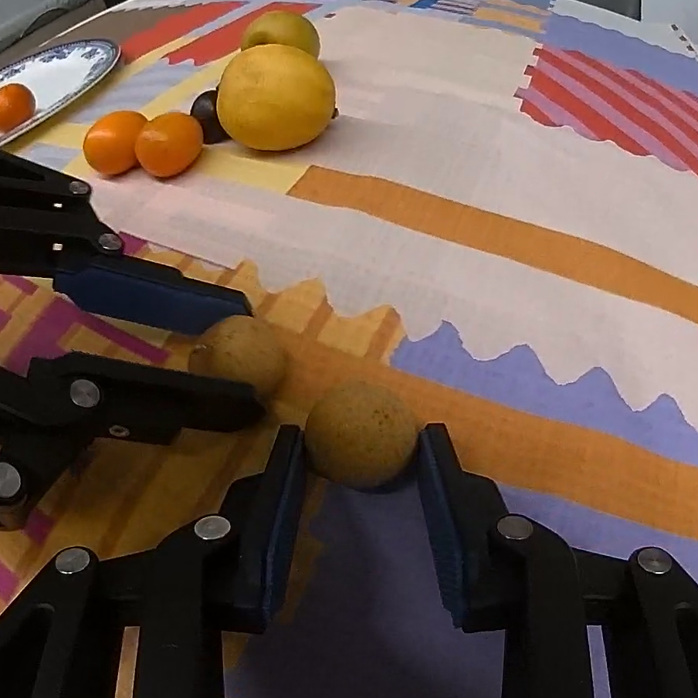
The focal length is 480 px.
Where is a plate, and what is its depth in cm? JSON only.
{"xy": [60, 72], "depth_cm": 31.5}
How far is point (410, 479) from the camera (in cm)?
12.1
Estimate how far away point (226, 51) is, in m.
0.315
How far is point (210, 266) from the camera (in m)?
0.171
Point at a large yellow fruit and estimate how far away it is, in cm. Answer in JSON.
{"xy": [275, 93], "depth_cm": 18.4}
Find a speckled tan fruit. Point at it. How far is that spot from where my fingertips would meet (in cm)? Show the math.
Where the fingertips would meet: pixel (366, 442), depth ≈ 12.9 cm
Speckled tan fruit: pixel (360, 432), depth ≈ 10.5 cm
Ahead = object depth - fingertip depth = 10.5 - 12.9 = -2.4 cm
Right of the fingertips ≈ -0.1 cm
Down from the fingertips ≈ -0.9 cm
Distance = sqrt(ahead^2 + right^2 + down^2) = sqrt((-2.4)^2 + (-0.1)^2 + (-0.9)^2) = 2.6 cm
